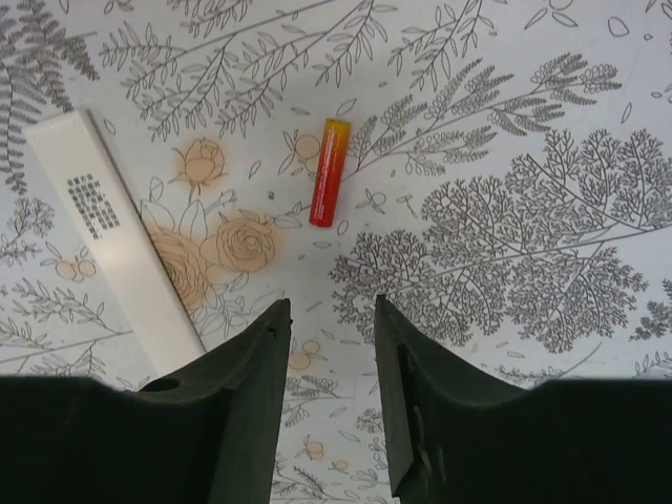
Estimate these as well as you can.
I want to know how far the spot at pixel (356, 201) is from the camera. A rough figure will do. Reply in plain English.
Looks like 0.18 m.

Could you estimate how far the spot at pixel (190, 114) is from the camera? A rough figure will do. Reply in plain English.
About 0.16 m.

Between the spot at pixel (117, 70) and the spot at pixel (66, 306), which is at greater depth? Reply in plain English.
The spot at pixel (66, 306) is deeper.

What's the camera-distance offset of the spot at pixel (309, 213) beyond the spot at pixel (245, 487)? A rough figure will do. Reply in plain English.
Approximately 0.10 m.

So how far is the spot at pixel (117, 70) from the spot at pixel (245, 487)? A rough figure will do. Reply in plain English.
The distance is about 0.16 m.

